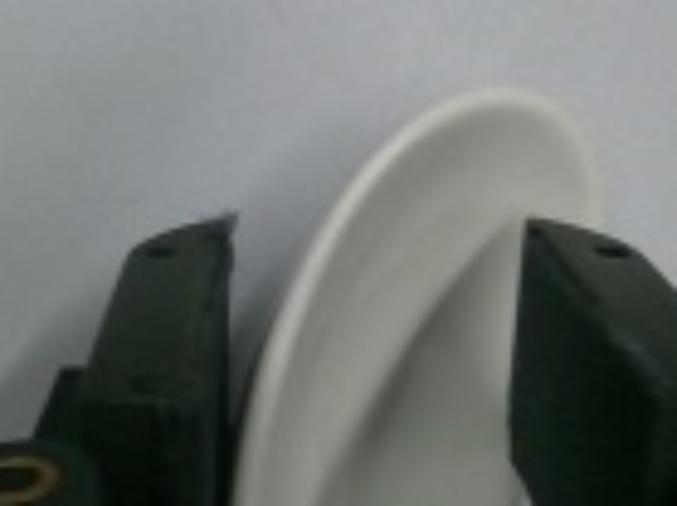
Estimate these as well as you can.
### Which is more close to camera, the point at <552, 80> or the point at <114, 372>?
The point at <114, 372>.

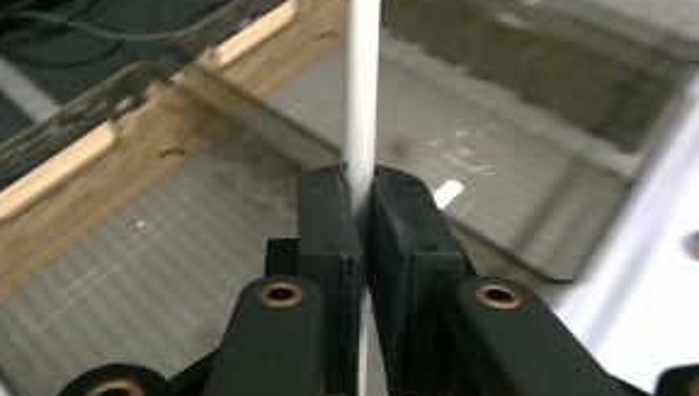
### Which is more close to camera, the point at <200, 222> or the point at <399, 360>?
The point at <399, 360>.

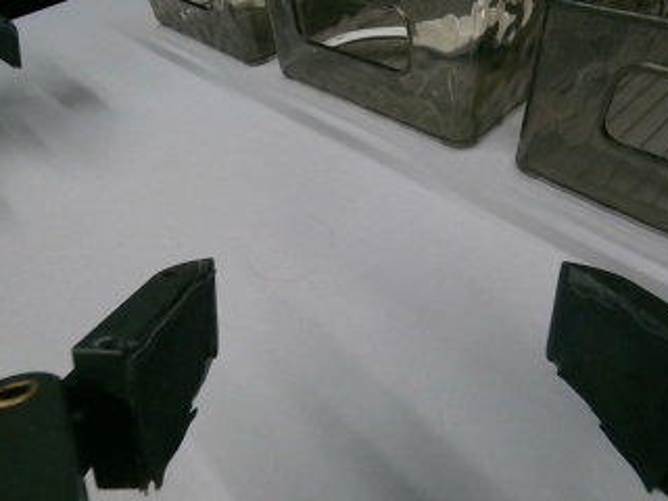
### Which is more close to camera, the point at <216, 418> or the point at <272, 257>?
The point at <216, 418>.

